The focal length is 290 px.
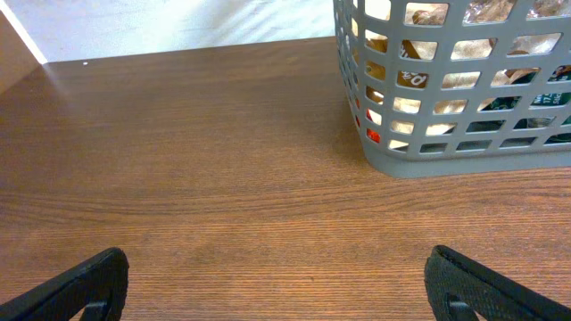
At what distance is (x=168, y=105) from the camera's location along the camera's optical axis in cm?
43.9

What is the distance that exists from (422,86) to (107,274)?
21.7 centimetres

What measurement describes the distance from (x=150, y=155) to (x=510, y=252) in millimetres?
380

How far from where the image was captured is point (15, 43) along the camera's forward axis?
0.56 meters

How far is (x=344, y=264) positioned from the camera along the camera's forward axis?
23.6cm

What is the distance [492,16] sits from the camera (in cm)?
17.0

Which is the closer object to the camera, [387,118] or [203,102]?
[387,118]

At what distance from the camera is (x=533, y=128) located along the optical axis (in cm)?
23.7

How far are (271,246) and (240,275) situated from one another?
0.04 m

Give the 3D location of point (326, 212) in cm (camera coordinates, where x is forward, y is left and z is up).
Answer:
(27.4, -3.7, -4.9)

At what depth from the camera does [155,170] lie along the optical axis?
33.8 centimetres

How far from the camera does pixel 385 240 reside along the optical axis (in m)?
0.25

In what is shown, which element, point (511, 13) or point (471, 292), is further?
point (511, 13)

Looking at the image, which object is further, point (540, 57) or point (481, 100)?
point (481, 100)

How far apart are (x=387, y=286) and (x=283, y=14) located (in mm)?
500

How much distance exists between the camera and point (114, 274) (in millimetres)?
73

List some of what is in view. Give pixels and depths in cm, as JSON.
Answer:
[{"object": "table", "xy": [183, 116], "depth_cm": 41.4}]

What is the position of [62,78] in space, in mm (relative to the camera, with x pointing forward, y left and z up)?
(550, 431, 158)
